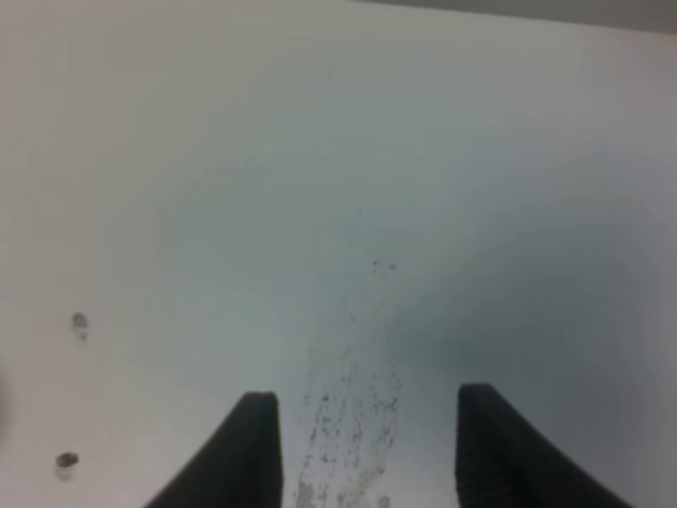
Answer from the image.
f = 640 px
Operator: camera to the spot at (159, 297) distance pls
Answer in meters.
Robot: ~0.333 m
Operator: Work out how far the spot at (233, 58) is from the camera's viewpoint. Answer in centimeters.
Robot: ~36.3 cm
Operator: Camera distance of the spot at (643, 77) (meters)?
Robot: ~0.358 m
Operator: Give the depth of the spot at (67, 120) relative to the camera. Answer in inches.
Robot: ~14.0 in
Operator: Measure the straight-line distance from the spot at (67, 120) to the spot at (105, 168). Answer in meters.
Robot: ~0.037 m
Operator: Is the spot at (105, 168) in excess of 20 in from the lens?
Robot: No
